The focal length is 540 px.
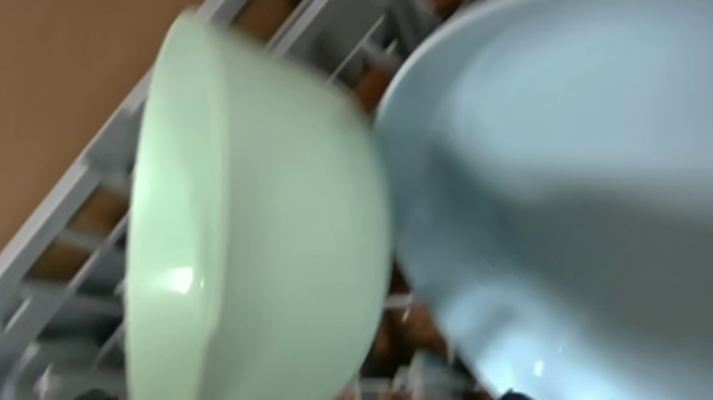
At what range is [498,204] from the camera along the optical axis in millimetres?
158

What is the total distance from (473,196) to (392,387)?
0.113 meters

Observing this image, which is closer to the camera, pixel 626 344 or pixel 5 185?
pixel 626 344

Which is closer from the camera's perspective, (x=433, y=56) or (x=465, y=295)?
(x=433, y=56)

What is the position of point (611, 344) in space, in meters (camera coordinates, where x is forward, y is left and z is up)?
(0.163, -0.075, -0.043)

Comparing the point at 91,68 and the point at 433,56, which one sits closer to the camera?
the point at 433,56

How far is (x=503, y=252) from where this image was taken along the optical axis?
0.171 m

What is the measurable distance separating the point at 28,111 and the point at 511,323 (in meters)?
0.205

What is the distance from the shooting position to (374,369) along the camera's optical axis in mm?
234

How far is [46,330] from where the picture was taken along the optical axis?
244mm

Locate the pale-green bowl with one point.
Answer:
[252, 239]

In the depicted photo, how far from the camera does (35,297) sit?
0.233m

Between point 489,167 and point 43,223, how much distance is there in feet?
0.629

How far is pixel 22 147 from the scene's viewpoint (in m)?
0.217

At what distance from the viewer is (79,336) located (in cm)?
25.6

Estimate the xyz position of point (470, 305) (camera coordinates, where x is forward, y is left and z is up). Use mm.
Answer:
(179, -37, -35)

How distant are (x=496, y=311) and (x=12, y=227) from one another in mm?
212

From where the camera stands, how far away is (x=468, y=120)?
0.132 m
